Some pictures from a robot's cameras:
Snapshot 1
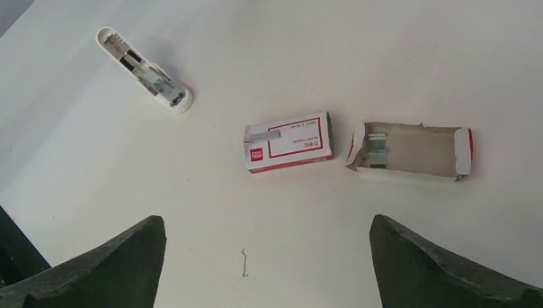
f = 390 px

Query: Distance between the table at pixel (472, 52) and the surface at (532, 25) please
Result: As the crow flies, the table at pixel (472, 52) to the surface at (532, 25) is 1.8 inches.
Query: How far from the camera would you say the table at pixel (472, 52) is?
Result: Looking through the camera, the table at pixel (472, 52) is about 11.7 inches away.
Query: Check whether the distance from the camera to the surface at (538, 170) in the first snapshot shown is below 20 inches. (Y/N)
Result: Y.
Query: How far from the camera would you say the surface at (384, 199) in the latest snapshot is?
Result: The camera is separated from the surface at (384, 199) in the latest snapshot by 10.4 inches.
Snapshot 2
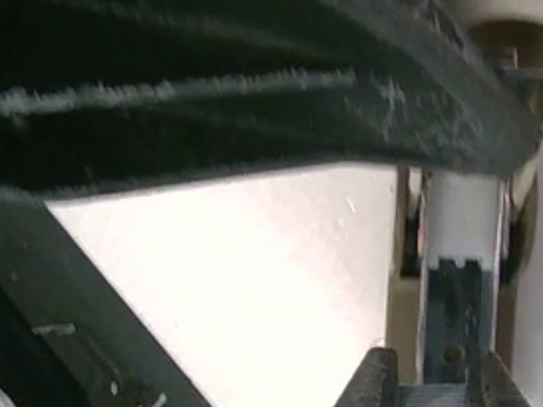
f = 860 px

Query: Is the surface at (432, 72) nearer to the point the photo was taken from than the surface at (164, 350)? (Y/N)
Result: Y.
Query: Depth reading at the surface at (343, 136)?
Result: The camera sees the surface at (343, 136) at a depth of 4.8 inches.
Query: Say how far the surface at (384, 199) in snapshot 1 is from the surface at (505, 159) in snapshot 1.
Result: The Euclidean distance from the surface at (384, 199) in snapshot 1 to the surface at (505, 159) in snapshot 1 measures 3.2 inches.
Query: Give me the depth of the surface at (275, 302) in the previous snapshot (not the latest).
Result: Along the camera's viewing axis, the surface at (275, 302) in the previous snapshot (not the latest) is 10.1 inches out.
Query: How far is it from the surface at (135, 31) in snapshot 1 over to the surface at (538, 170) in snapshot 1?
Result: Measured point to point, the surface at (135, 31) in snapshot 1 and the surface at (538, 170) in snapshot 1 are 17.2 inches apart.
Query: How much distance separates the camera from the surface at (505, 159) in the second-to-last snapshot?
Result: The estimated depth of the surface at (505, 159) in the second-to-last snapshot from the camera is 9.8 inches.
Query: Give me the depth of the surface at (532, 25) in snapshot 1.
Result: Relative to the camera, the surface at (532, 25) in snapshot 1 sits at a depth of 11.4 inches.
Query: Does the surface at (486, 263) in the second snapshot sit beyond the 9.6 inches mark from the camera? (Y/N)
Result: N.
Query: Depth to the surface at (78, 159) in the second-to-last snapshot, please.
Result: Judging by eye, the surface at (78, 159) in the second-to-last snapshot is 15.8 inches from the camera.
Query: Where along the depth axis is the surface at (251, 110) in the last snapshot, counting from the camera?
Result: Relative to the camera, the surface at (251, 110) in the last snapshot sits at a depth of 4.8 inches.
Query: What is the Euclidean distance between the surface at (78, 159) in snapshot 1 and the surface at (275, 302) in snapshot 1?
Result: distance from the surface at (78, 159) in snapshot 1 to the surface at (275, 302) in snapshot 1 is roughly 10.5 inches
